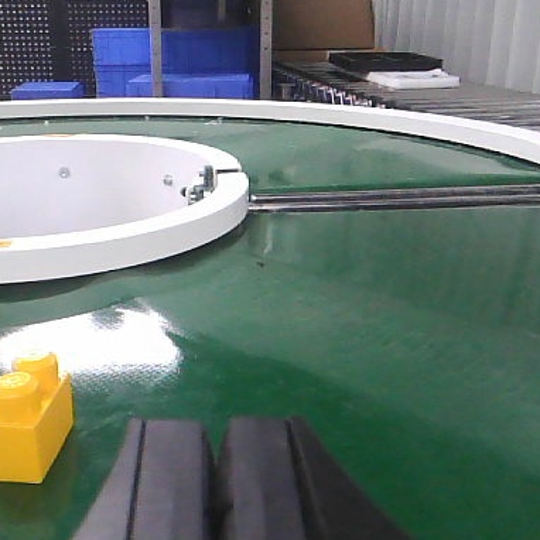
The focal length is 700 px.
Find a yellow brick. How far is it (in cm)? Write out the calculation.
Position in the image: (27, 420)
Endpoints: (27, 358), (27, 482)
Size in the image = 482 − 358 = 124 px
Real size ≈ 6.9 cm
Depth = focal length × real size / size in the image = 700 × 6.9 / 124 = 39.0 cm
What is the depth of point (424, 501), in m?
0.375
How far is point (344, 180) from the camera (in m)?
1.076
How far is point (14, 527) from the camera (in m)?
0.360
